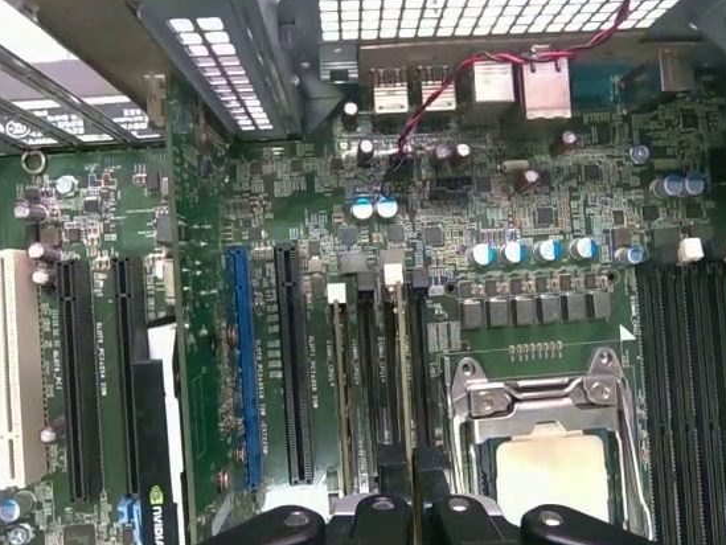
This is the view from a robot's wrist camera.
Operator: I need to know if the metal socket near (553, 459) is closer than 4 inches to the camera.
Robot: no
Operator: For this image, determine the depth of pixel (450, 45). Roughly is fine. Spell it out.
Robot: seven inches
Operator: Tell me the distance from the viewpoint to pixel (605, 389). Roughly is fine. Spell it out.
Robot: eight inches
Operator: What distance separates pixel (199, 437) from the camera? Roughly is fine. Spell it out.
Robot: six inches
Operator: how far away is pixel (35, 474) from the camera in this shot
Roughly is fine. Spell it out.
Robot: eight inches
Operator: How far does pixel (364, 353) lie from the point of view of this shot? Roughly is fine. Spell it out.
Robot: eight inches
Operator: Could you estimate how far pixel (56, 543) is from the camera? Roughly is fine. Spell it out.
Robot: eight inches
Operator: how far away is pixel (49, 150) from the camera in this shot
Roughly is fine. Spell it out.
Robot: eight inches
